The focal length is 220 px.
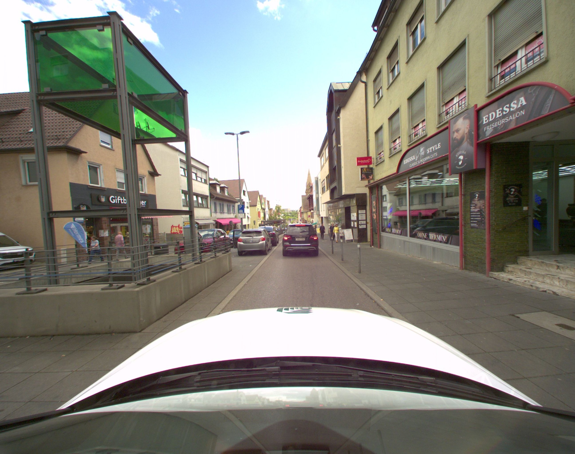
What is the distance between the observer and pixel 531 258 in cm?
475

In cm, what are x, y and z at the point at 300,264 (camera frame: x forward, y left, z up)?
(869, -35, -155)

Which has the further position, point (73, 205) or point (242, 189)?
point (242, 189)

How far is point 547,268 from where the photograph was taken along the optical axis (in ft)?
14.6

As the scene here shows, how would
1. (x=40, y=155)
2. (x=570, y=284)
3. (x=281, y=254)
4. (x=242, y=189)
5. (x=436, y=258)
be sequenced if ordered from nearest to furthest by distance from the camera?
(x=570, y=284), (x=40, y=155), (x=436, y=258), (x=281, y=254), (x=242, y=189)

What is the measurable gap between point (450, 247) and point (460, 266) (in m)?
0.73

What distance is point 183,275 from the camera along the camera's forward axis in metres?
4.39

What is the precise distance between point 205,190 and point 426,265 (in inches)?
1147

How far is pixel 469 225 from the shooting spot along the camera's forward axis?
575cm

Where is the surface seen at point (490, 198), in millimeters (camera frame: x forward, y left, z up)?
(5101, -4723, 632)

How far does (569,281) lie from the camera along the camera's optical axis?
385cm

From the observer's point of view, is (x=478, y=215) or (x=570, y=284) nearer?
(x=570, y=284)

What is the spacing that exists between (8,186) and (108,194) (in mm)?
4265

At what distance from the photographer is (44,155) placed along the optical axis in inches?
167

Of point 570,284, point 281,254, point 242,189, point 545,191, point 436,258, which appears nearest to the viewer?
point 570,284

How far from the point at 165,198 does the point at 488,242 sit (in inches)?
1037

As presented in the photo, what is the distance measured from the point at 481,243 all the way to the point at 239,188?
1879 inches

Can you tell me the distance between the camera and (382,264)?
7677mm

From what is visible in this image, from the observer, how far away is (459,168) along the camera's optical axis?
550 centimetres

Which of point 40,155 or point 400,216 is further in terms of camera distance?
point 400,216

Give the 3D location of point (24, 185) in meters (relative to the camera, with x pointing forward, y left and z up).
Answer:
(12.01, 14.89, 2.23)

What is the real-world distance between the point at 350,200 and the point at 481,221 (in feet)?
39.8

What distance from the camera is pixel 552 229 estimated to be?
507 centimetres
